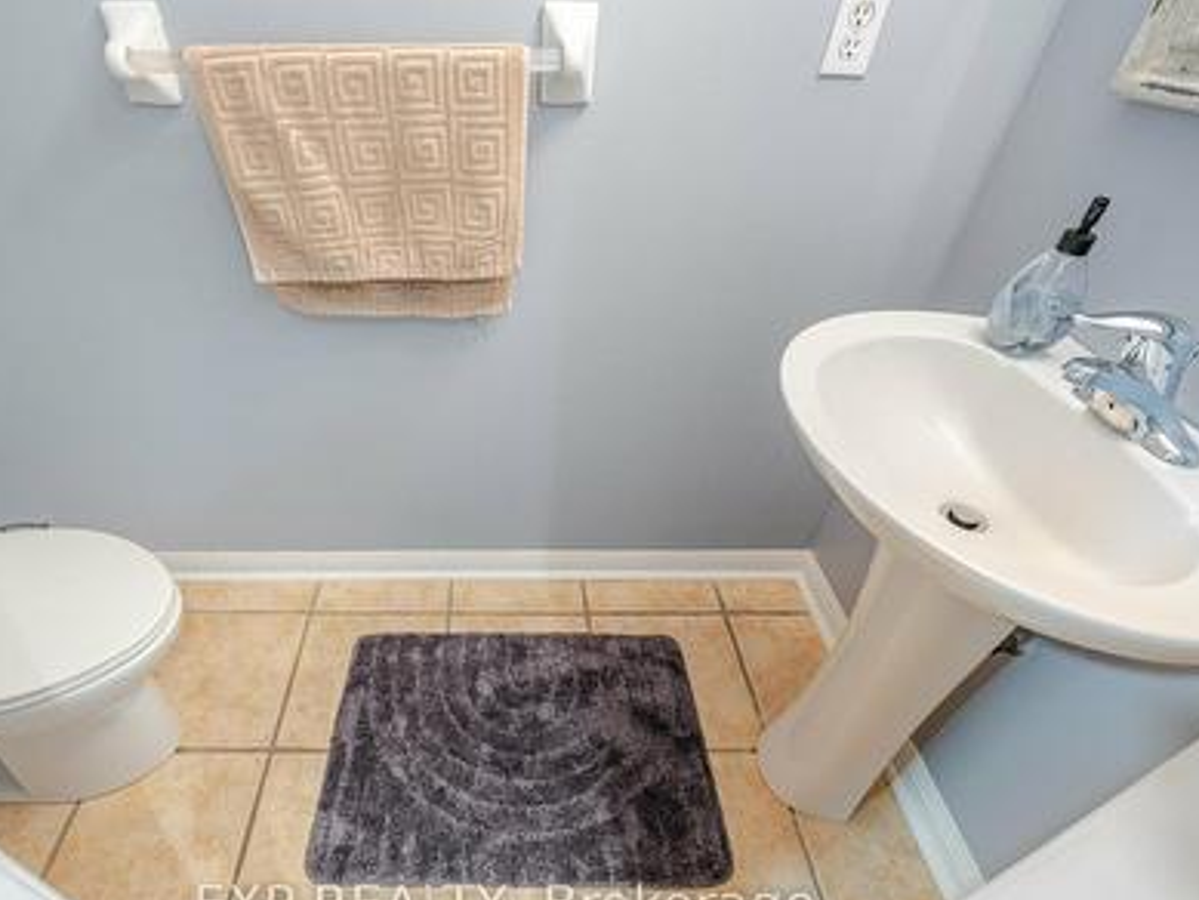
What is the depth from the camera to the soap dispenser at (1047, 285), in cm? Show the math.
Edge pixels: (1110, 203), (983, 331)
Real size across the view ~ 22.3 cm
Size in the image = sqrt((1110 - 983)**2 + (331 - 203)**2) = 180 px
Focal length ~ 650 px
Depth = focal length * real size / size in the image = 650 * 22.3 / 180 = 80.5 cm
